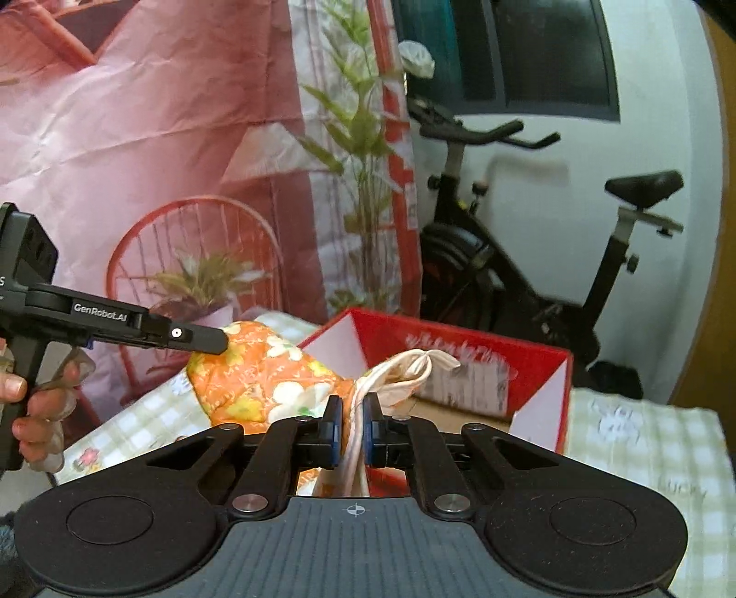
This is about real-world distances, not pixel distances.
Compute the norm of the vector from the spot at pixel <127, 128> to the spot at pixel <597, 139>. -> ~1.332m
The spot at pixel <127, 128> is how far from the camera? -> ~0.464m
Of the spot at pixel <597, 139> and the spot at pixel <126, 247>, which has the smaller depth? -> the spot at pixel <126, 247>
Which has the larger depth value, the spot at pixel <318, 175> or the spot at pixel <602, 362>? -> the spot at pixel <602, 362>
Depth check: is the spot at pixel <302, 339> in front of the spot at pixel <611, 499> from the camera's point of view? (Y/N) -> N
